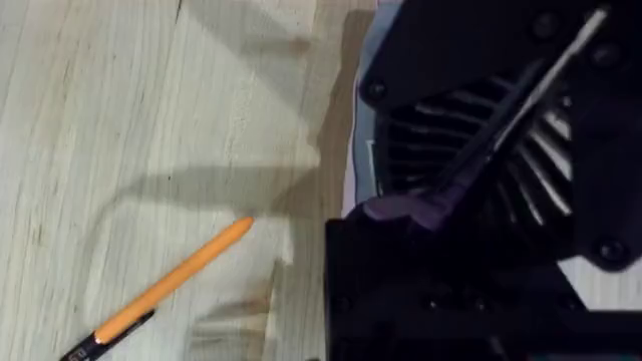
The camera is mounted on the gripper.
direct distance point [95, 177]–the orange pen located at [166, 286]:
8.2 centimeters
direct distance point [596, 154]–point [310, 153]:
16.5 centimeters
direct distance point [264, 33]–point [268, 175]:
9.9 centimeters
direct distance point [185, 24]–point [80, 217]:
14.3 centimeters
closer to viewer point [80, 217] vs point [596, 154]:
point [596, 154]
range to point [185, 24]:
24.8 centimeters
